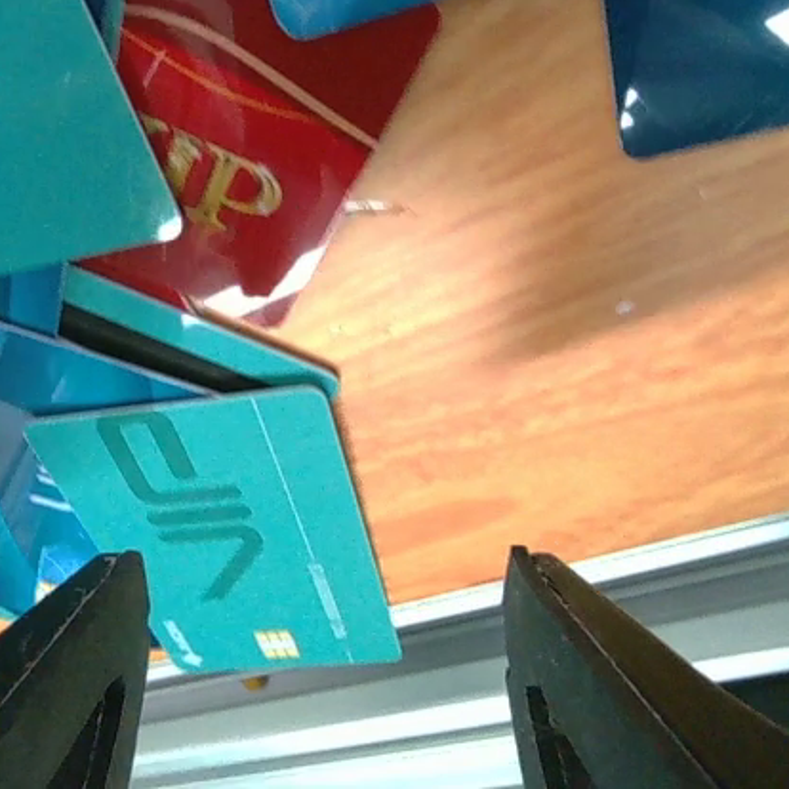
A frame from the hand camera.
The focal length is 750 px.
Q: teleop check: sideways distance from claw to the teal credit card at (231, 488)? Spell it out.
A: eighteen millimetres left
Q: In the approach direction, what's the distance between the fingertips and the teal credit card at (231, 488)? Spell it out.
A: forty-two millimetres
